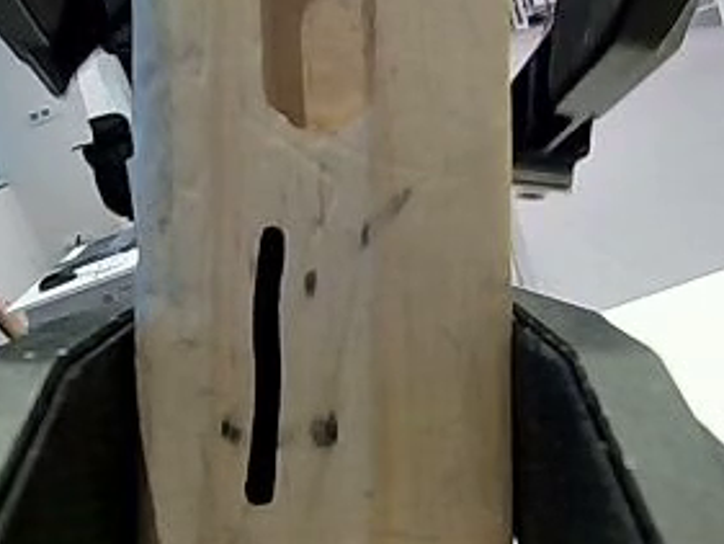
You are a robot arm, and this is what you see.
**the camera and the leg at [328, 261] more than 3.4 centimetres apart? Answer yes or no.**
Yes

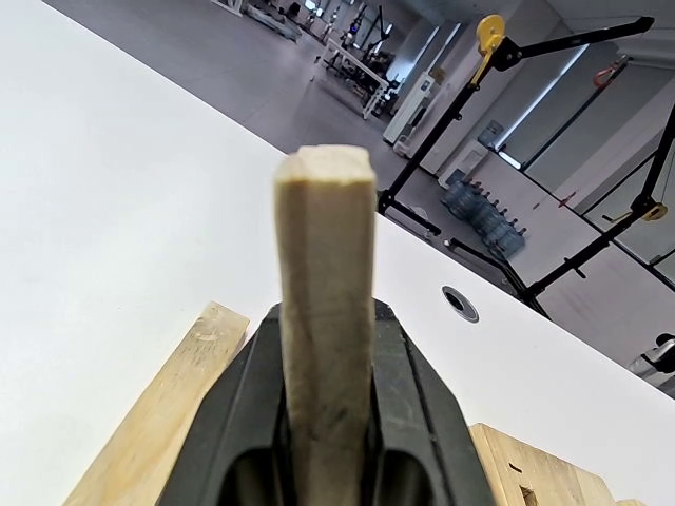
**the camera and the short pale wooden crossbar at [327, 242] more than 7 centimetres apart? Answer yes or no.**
No

